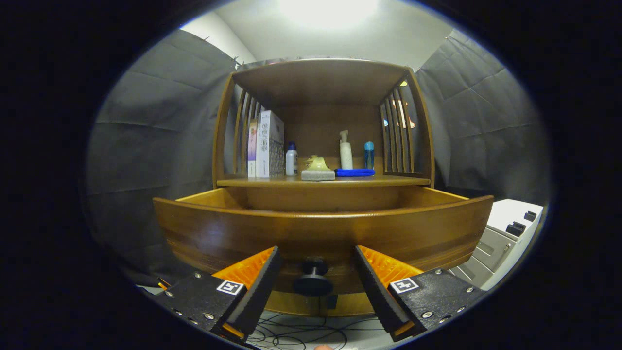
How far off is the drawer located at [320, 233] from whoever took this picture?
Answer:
About 147mm.
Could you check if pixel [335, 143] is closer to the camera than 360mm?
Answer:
No.
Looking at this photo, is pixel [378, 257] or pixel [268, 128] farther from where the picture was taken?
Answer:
Pixel [268, 128].
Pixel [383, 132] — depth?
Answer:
About 618mm.
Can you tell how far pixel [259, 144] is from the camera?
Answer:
About 504mm.
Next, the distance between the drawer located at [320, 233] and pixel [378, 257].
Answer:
About 62mm.
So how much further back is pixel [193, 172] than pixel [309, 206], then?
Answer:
About 269mm.
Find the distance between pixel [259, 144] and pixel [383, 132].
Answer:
About 510mm.
